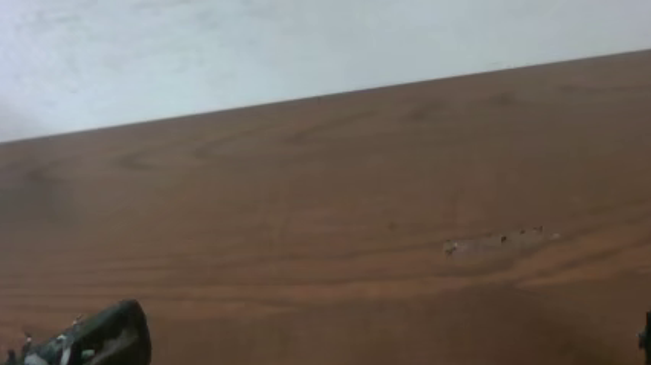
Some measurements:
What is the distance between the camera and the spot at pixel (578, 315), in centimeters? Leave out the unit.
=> 27.6
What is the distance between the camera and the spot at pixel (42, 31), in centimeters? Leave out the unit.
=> 62.9
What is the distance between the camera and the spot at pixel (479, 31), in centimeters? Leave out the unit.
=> 56.2
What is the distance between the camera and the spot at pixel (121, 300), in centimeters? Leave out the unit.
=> 38.9
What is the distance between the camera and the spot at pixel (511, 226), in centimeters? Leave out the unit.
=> 35.2
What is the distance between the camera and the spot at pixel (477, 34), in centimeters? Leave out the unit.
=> 56.4
